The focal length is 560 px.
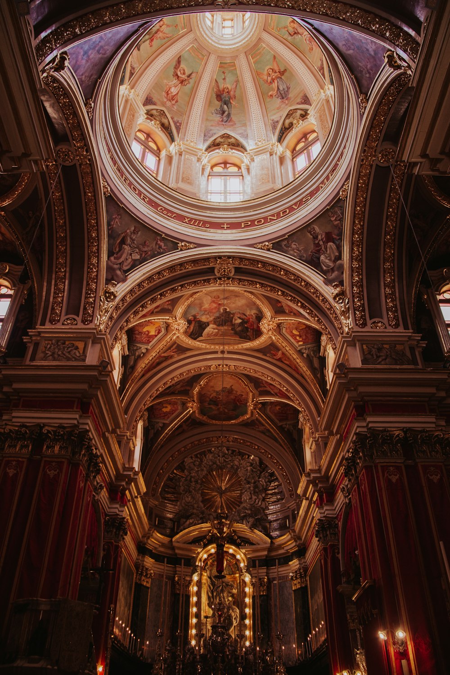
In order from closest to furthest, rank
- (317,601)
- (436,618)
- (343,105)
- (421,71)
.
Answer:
(421,71)
(436,618)
(343,105)
(317,601)

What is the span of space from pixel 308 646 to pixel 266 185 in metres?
13.7

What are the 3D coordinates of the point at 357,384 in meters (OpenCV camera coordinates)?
(2.75, 0.98, 11.64)

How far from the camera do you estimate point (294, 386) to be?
17156 mm

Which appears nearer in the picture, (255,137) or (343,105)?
(343,105)

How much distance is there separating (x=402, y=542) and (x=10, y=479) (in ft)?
23.5

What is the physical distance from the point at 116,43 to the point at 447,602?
11.5 meters

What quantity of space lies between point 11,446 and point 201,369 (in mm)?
8057

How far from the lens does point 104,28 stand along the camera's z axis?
8.72 m

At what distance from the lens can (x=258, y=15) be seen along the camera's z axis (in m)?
17.1

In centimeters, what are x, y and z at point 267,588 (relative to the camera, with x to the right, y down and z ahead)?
(142, 848, 1895)

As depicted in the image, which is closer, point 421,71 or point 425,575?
point 421,71

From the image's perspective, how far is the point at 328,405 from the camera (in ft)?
41.9

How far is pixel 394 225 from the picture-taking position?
42.2ft

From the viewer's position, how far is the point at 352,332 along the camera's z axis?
1266 centimetres

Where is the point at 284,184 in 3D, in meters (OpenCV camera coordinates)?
(1.68, -4.33, 15.90)

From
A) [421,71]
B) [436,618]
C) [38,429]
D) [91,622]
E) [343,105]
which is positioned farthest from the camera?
[343,105]

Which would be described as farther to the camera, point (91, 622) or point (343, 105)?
point (343, 105)

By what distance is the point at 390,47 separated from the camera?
8.41m

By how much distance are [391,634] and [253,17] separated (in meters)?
16.9

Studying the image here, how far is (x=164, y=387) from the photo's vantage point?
1767 cm

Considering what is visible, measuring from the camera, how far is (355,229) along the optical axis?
13.1 meters

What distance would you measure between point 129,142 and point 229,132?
404 centimetres
